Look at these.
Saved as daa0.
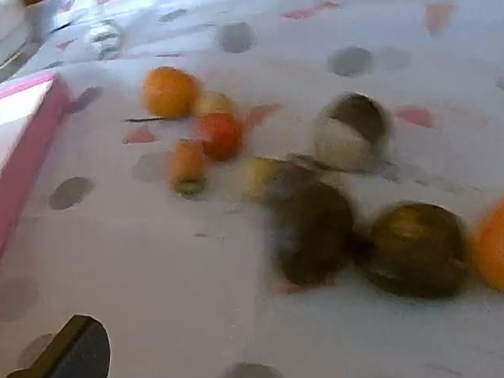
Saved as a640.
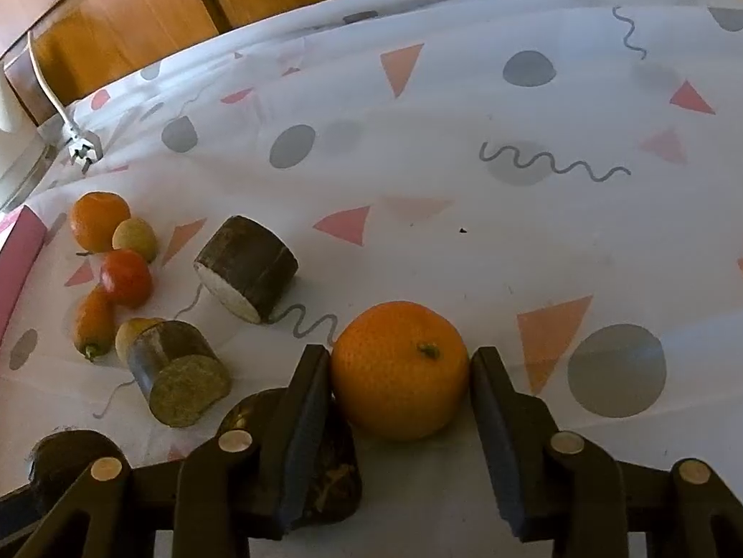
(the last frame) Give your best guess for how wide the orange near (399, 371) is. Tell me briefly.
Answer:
3.6 cm wide.
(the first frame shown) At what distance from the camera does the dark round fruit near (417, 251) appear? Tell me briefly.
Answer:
18.9 cm from the camera.
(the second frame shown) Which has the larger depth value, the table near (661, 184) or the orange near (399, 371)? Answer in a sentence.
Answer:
That would be the table.
